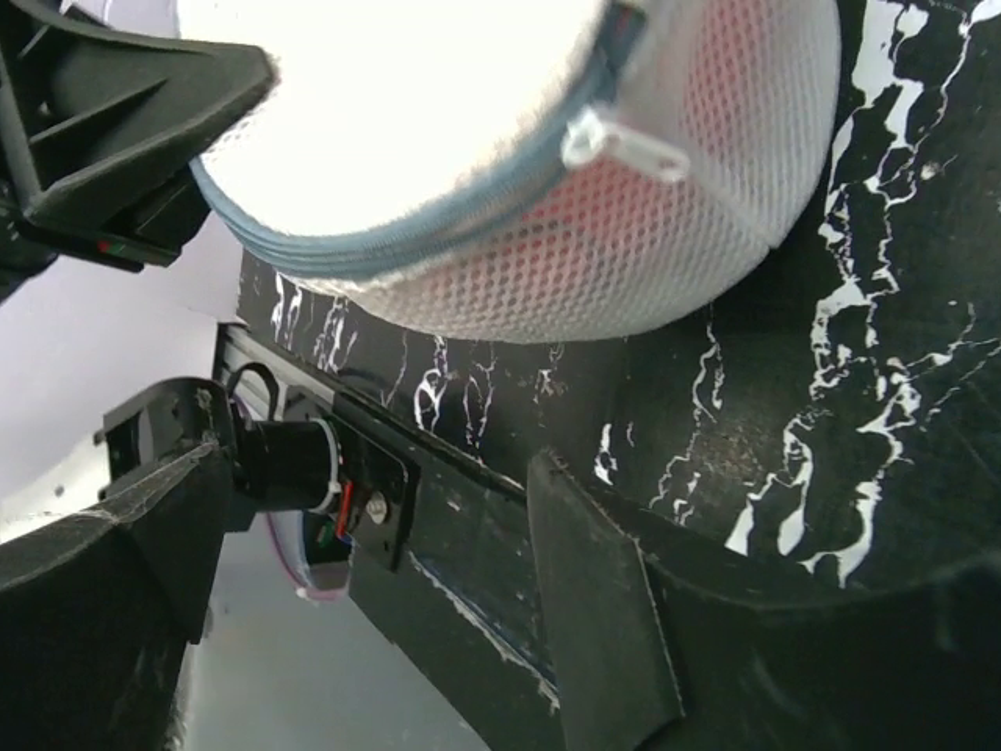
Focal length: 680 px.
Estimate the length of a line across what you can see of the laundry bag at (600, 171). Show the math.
Actual span ≈ 18.1 cm
Edges: (194, 171), (820, 171)
Span in pixels = 820 - 194 = 626 px
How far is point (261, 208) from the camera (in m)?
0.178
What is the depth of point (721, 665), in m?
0.060
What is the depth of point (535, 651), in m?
0.306
